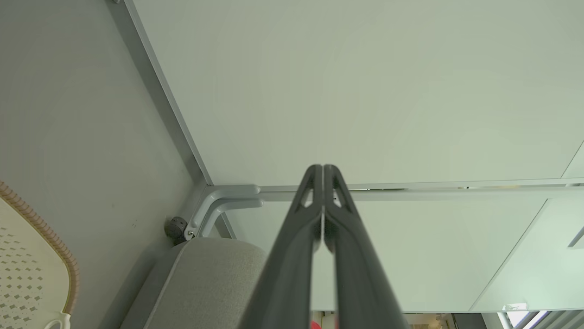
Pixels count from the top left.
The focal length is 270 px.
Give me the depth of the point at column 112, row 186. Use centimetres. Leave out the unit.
59.3

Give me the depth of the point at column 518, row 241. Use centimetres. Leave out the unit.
88.3

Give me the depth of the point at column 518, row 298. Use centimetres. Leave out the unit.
115.2

